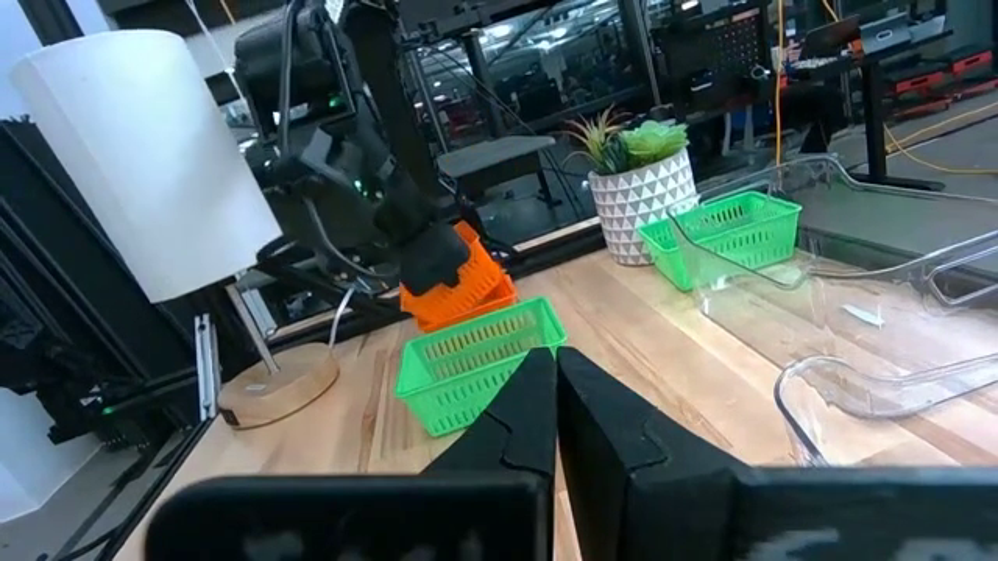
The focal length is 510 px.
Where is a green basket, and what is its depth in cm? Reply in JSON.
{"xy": [445, 396], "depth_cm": 42.2}
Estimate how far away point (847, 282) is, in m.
0.462
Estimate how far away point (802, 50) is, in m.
2.803
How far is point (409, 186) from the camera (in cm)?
39.5
